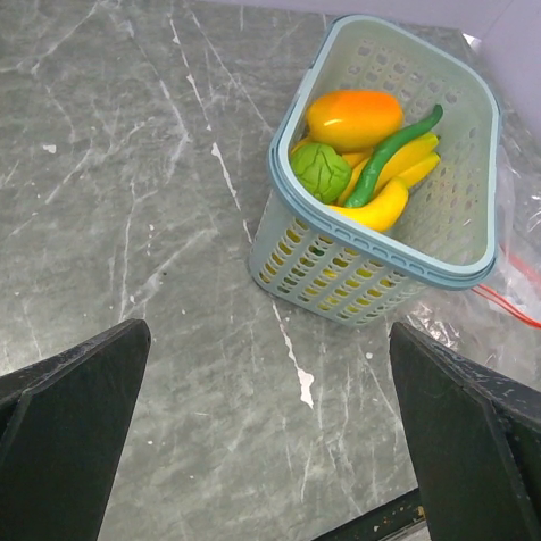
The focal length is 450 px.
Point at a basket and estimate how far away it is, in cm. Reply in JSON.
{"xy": [346, 272], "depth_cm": 37.2}
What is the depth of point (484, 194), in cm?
39.4
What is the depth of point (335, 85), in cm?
50.4
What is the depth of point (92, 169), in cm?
46.4
